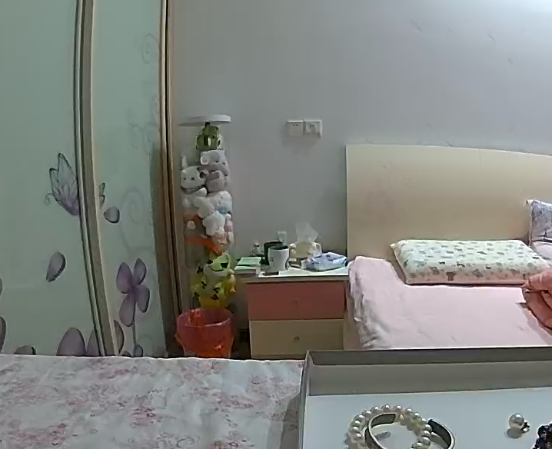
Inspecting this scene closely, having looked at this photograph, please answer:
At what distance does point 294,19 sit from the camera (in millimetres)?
2265

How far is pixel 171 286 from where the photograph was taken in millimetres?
2332

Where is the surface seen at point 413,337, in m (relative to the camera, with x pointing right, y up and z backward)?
(0.398, -0.323, -1.308)

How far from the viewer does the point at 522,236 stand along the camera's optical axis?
85.41 inches

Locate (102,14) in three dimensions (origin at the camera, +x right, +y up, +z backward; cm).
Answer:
(-65.0, 81.1, -158.0)

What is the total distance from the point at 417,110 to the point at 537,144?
0.668 m

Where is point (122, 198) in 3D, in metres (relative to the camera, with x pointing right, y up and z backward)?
(-0.607, 0.120, -1.825)

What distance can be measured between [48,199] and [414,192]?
162.4 centimetres

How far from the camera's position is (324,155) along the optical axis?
2322 millimetres

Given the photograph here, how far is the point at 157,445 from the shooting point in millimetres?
328

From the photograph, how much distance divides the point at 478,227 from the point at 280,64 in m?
1.265

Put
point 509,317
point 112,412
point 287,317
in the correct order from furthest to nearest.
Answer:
1. point 287,317
2. point 509,317
3. point 112,412

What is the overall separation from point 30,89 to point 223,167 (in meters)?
1.084

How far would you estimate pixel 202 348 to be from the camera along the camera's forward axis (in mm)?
1992

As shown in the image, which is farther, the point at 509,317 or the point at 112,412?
the point at 509,317

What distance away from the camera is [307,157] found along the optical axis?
232.9 centimetres

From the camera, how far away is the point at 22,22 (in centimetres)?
111.6

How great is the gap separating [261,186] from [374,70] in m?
0.813

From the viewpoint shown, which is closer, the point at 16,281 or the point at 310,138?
the point at 16,281

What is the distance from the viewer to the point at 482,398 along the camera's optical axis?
0.370 meters

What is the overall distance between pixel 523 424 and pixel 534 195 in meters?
2.176

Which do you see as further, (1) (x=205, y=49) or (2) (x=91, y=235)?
(1) (x=205, y=49)

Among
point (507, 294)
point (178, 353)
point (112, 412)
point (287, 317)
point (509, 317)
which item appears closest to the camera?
point (112, 412)
